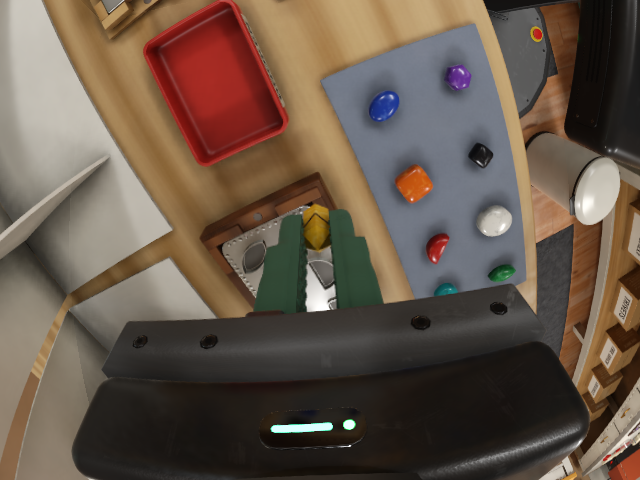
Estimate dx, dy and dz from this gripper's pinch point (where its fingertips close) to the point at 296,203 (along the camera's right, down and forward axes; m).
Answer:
(-0.015, -0.020, 0.058)

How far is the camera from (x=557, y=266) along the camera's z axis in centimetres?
137.9

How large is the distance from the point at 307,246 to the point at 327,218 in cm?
1.9

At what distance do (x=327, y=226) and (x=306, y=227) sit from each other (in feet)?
0.03

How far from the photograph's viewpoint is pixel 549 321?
1600 mm

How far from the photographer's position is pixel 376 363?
0.06m

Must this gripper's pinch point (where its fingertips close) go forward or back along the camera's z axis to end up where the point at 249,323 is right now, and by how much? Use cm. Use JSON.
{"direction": "back", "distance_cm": 8.8}

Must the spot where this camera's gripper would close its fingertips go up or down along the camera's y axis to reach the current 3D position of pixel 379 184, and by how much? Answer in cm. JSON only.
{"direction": "up", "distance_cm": 3.7}

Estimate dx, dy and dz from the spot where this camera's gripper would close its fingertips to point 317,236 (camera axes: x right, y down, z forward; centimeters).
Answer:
(0.0, 0.4, -1.8)

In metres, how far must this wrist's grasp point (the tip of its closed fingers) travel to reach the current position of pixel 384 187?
0.10

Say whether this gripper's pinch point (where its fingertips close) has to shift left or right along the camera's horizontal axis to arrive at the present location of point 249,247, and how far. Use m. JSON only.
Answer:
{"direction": "left", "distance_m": 0.052}

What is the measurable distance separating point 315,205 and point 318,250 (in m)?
0.03

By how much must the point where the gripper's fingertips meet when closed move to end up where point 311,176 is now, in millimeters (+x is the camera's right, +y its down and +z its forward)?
(-5, -41, 66)

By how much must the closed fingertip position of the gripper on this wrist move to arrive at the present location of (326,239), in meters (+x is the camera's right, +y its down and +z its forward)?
(0.004, 0.005, -0.016)

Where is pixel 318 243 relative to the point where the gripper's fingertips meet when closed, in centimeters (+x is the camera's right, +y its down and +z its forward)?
(0.1, 0.7, -1.9)

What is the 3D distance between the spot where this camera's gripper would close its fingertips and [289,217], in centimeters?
1.7

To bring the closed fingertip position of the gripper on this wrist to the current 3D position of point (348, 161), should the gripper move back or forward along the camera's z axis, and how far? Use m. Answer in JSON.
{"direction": "forward", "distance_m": 0.068}

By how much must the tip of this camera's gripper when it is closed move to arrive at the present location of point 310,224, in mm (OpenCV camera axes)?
(-3, -2, -11)

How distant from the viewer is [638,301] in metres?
1.02

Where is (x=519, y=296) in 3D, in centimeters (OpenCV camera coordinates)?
(5.2, 1.5, 7.1)
